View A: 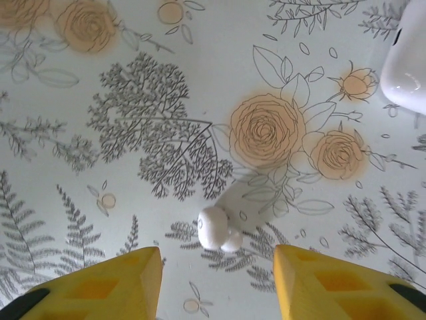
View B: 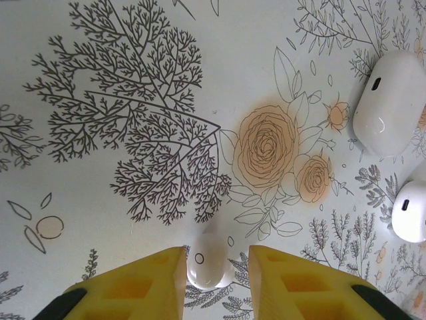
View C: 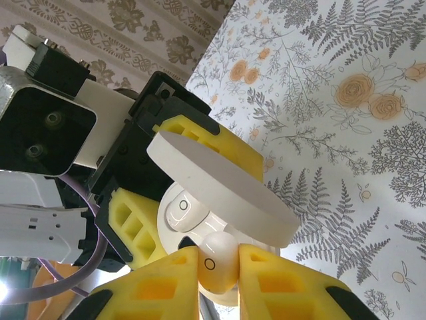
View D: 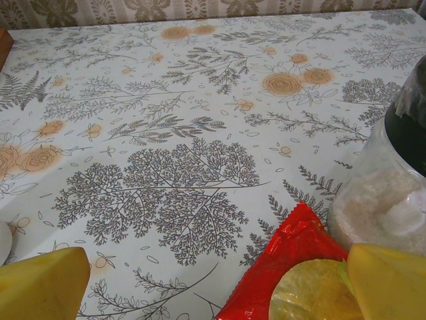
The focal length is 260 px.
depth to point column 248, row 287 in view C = 6 centimetres.
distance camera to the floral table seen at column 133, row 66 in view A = 13 centimetres.
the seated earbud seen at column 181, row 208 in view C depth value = 11 centimetres.
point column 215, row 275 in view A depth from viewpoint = 14 centimetres.
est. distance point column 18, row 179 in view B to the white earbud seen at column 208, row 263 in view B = 7 centimetres.
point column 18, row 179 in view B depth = 7 centimetres.
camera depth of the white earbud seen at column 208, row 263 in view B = 10 centimetres.
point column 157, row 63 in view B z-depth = 9 centimetres.
